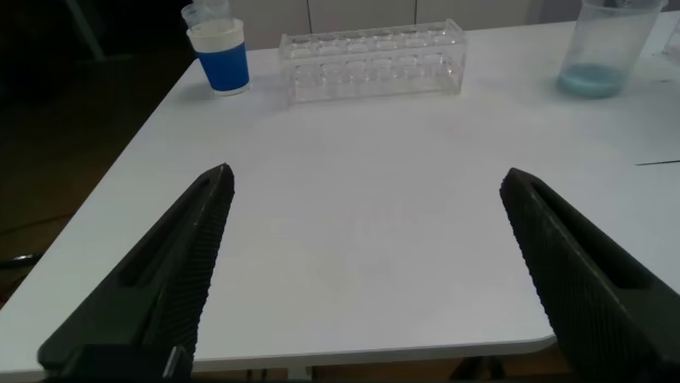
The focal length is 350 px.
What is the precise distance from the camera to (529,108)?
0.434m

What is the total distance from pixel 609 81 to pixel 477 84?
151mm

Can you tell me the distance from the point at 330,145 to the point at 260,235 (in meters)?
0.147

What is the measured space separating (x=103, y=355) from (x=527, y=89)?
0.530m

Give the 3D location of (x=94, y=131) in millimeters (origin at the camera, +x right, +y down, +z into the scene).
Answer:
(-1479, -363, 2073)

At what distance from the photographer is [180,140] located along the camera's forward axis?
1.435 feet

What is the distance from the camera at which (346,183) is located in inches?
13.86

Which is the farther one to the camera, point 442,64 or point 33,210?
point 33,210

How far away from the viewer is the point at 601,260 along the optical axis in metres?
0.083

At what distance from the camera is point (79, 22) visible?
2976 mm

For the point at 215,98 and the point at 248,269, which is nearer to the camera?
the point at 248,269

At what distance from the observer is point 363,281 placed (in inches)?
10.43

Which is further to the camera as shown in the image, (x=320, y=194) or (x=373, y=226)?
(x=320, y=194)

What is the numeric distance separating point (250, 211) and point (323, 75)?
228 mm

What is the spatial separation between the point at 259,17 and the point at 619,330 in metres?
1.361

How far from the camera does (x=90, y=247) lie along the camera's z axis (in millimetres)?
311

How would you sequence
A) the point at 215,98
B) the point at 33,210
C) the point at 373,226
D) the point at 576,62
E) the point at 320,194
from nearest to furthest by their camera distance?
the point at 373,226 < the point at 320,194 < the point at 576,62 < the point at 215,98 < the point at 33,210

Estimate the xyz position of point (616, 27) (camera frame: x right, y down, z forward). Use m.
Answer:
(0.303, -0.180, 0.386)

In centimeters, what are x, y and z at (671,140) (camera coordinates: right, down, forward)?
(34.4, -5.2, 36.7)

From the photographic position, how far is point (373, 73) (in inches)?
18.26

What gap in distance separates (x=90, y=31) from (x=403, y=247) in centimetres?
387.9

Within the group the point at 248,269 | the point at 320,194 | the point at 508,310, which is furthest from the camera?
the point at 320,194

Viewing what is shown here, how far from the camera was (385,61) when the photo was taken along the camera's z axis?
456mm
